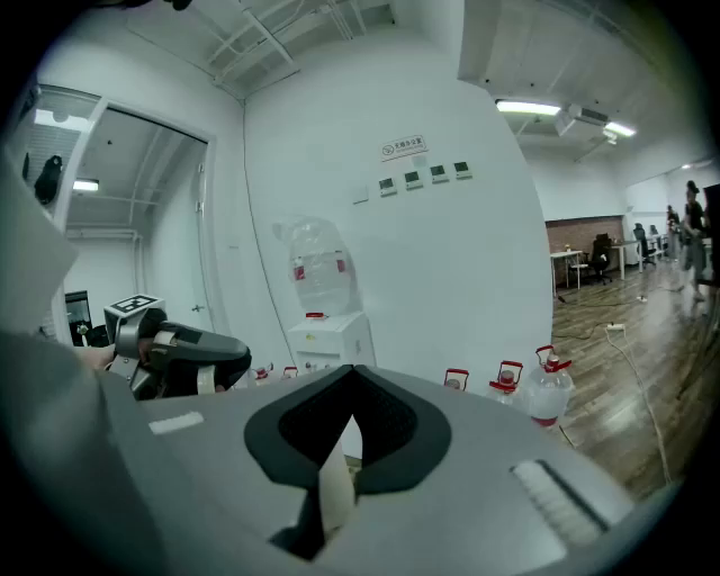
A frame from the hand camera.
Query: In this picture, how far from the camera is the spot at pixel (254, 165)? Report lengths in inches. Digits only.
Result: 38.4
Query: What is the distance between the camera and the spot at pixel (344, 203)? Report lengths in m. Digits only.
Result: 0.824
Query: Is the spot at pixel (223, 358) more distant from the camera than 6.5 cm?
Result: yes
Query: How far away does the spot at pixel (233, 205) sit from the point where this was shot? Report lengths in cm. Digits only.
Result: 101.9
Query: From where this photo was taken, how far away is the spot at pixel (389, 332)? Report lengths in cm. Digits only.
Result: 84.2
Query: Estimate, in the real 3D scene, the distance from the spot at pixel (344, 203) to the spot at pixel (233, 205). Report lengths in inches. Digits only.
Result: 35.2
